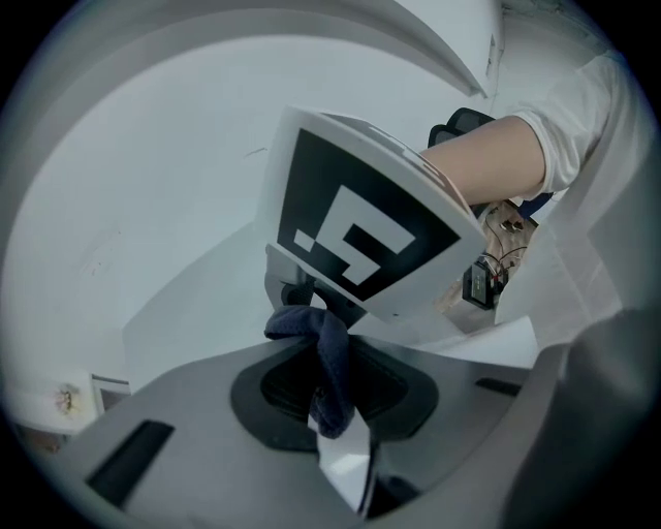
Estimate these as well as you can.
Question: Is pixel (234, 157) nearer to the camera than pixel (254, 166), or the other way round? Tell me briefly.
Answer: Pixel (234, 157) is nearer the lens.

Question: Between pixel (207, 235) and pixel (302, 274), which is at greater depth? Tell me briefly.
Answer: Pixel (207, 235) is further away.

Question: Tell me the distance from the camera to pixel (200, 192). Tell me briefly.
Answer: It's about 14.4 inches away.

Question: Are the camera and pixel (219, 313) less than 30 inches apart?
Answer: yes

Question: How far off is pixel (254, 166) from pixel (219, 313)? Tell me briefly.
Answer: Close to 18.4 inches.

Question: Looking at this photo, what's the depth of pixel (250, 288)? Tell me briefly.
Answer: About 16.5 inches from the camera.

